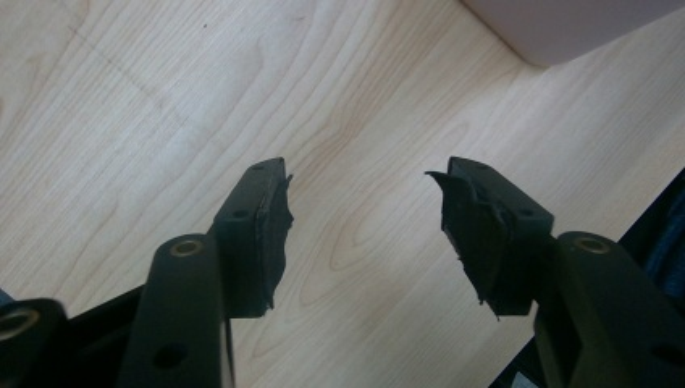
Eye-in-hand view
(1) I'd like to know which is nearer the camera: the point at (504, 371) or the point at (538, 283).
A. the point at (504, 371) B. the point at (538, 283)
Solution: B
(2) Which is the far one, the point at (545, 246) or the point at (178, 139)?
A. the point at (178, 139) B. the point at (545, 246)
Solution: A
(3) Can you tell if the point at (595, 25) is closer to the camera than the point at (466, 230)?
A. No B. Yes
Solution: A
